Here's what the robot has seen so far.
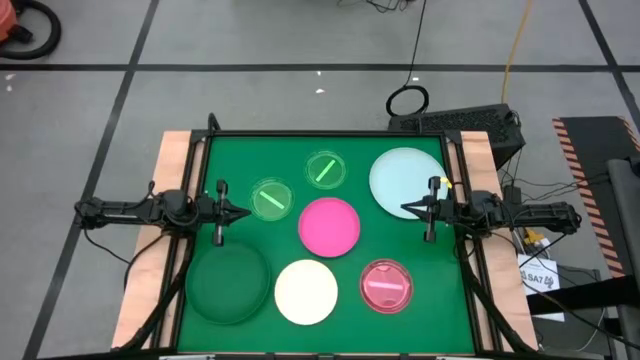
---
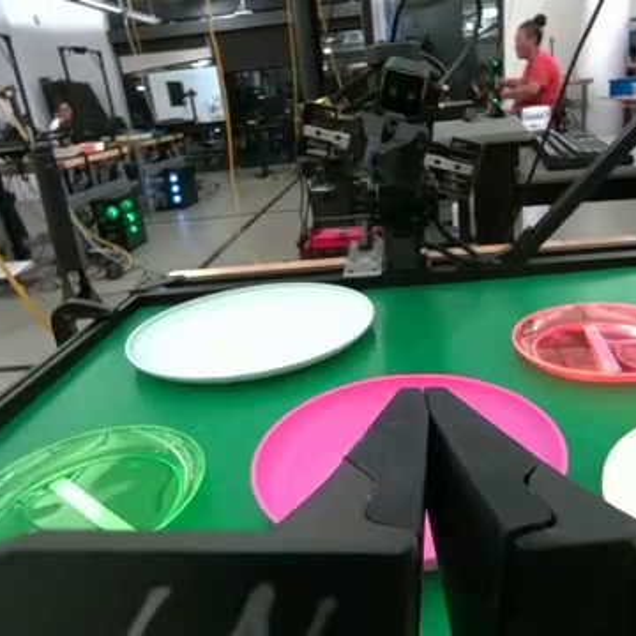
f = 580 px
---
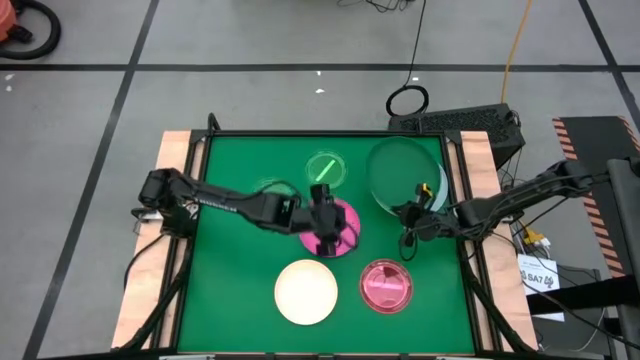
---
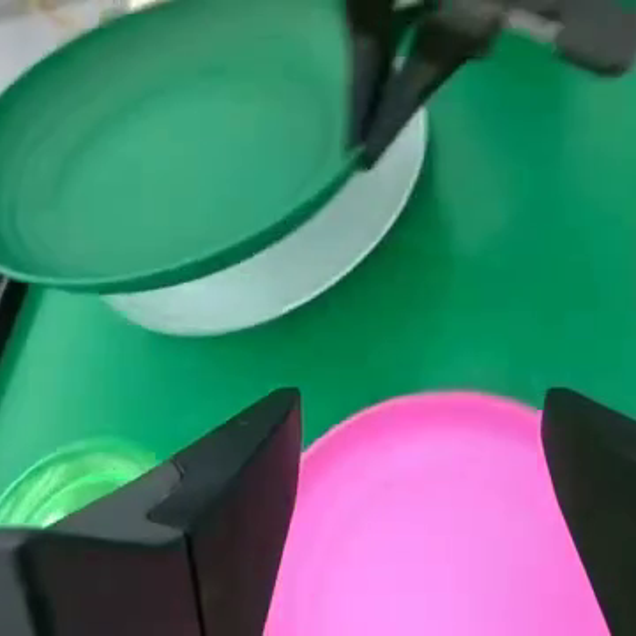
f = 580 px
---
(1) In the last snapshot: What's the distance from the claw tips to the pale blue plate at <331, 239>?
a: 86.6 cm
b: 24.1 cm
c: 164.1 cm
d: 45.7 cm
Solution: b
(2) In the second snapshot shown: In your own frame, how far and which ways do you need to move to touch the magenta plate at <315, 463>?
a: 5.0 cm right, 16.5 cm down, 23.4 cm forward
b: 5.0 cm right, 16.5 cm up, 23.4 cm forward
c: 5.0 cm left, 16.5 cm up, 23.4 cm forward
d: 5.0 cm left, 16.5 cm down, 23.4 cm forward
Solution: d
